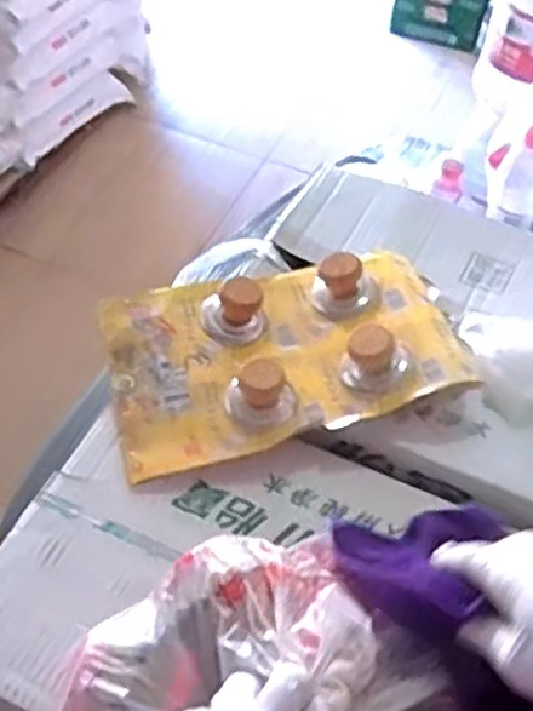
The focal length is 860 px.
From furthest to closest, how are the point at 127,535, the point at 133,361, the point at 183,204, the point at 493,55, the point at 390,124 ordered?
the point at 390,124, the point at 183,204, the point at 493,55, the point at 133,361, the point at 127,535

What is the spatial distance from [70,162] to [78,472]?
161.7 cm

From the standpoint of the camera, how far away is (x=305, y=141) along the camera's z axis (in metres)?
2.218

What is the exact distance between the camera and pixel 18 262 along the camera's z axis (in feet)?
6.455

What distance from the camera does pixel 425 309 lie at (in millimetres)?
686

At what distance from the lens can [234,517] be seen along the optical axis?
0.608 m

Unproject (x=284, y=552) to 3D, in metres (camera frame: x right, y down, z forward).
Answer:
(0.011, 0.120, 0.514)

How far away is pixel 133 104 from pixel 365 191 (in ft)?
5.133

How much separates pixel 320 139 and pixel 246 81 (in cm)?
28.4

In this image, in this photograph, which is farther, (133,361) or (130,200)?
(130,200)

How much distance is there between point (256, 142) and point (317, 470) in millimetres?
1703

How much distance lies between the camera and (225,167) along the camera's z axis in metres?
2.178

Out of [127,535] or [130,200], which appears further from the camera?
[130,200]

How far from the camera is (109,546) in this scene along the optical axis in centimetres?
58.6

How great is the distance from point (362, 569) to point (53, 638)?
214mm

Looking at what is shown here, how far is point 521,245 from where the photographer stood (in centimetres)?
77.0

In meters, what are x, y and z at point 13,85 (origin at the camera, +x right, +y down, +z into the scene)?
(-0.515, -0.549, 1.809)

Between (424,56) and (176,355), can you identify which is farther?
(424,56)

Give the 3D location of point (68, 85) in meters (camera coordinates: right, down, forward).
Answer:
(-0.443, -0.603, 1.984)

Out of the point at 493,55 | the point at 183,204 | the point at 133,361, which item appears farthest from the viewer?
the point at 183,204

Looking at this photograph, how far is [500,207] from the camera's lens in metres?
1.048

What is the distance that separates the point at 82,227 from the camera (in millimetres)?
2056

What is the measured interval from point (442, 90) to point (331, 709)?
7.360ft
